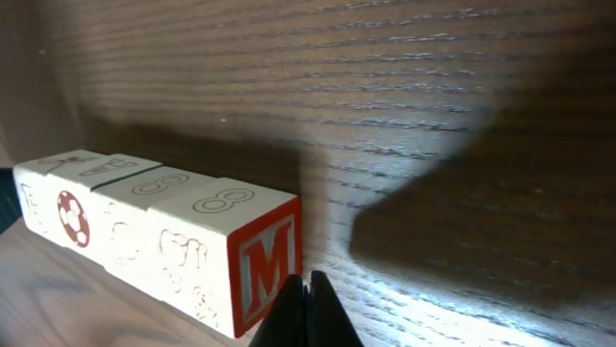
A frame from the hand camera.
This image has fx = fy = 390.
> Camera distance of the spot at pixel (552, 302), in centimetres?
8.1
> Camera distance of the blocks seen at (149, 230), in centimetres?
10.3
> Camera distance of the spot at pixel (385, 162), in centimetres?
9.3
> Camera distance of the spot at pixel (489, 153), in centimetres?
8.0
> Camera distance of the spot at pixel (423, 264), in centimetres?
9.5
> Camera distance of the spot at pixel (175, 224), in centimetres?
9.7
